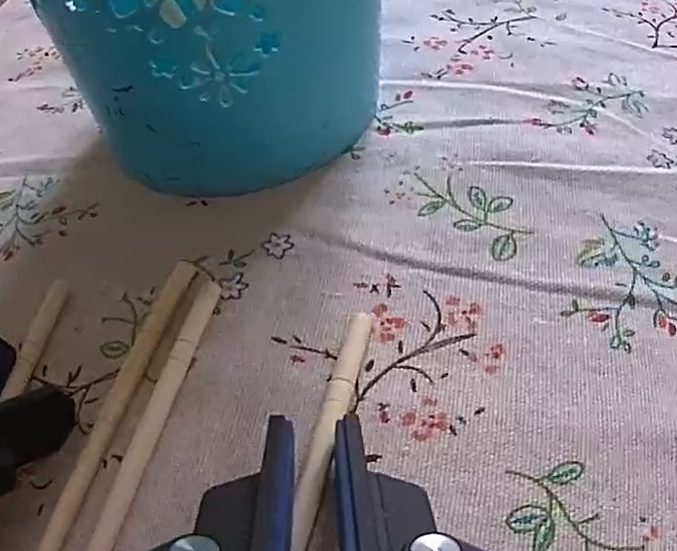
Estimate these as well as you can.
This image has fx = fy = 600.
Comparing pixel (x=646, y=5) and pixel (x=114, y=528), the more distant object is pixel (x=646, y=5).
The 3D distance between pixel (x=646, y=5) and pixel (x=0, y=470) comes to 12.1 inches.
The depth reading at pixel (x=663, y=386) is 5.0 inches.
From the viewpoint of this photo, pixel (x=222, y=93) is 6.1 inches away.
